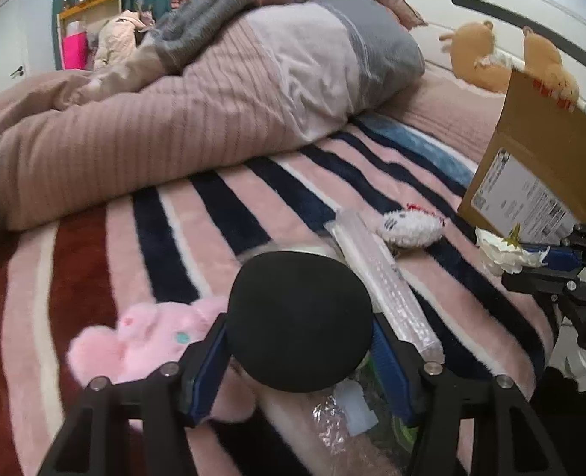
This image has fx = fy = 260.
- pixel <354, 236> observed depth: 0.165 m
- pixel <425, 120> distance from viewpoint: 0.398 m
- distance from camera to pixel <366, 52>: 0.308 m
